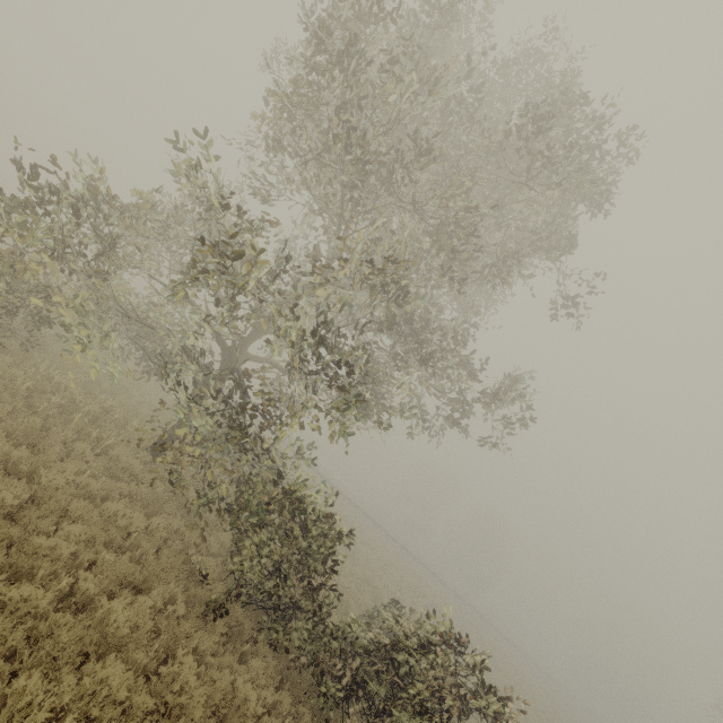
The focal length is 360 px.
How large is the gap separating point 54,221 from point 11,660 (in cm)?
699

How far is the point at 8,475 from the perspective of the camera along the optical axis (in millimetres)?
7176

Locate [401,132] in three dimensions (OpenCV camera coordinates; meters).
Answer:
(1.02, -5.84, 9.23)

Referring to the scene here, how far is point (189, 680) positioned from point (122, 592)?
80.3 inches

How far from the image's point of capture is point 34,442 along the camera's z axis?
25.8 ft

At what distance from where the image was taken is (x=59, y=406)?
10.3m

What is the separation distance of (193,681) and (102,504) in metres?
4.65

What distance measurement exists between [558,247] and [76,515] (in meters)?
13.2

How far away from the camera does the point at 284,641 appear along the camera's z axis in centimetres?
813

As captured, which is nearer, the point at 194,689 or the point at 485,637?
the point at 194,689

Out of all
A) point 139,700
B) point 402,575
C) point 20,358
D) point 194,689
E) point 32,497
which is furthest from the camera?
point 402,575

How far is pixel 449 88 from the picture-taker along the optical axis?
964cm

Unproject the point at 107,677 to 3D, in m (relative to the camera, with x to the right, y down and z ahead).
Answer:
(-3.41, 4.25, 4.87)

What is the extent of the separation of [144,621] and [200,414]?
3.74 meters

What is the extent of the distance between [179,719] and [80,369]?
11.7 m

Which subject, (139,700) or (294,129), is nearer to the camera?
(139,700)

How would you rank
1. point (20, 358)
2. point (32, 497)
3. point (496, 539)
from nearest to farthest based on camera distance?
point (32, 497)
point (20, 358)
point (496, 539)

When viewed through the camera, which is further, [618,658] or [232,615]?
[618,658]

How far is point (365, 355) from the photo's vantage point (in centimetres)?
793
